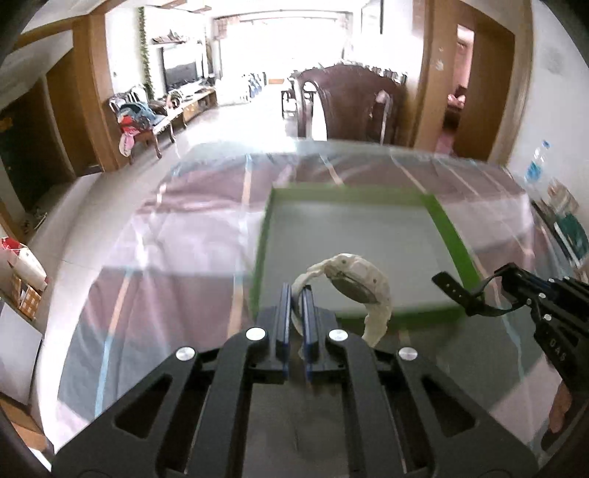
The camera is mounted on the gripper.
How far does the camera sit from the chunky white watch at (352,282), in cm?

The camera is 12.0 centimeters from the chunky white watch at (352,282).

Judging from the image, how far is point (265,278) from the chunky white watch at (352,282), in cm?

approx 18.2 centimeters

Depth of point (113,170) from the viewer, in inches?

The camera is 89.7 inches from point (113,170).

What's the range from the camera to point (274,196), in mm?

The depth is 343 millimeters.

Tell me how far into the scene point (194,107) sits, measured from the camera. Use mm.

About 3349 millimeters.

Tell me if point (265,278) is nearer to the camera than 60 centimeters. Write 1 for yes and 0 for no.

1

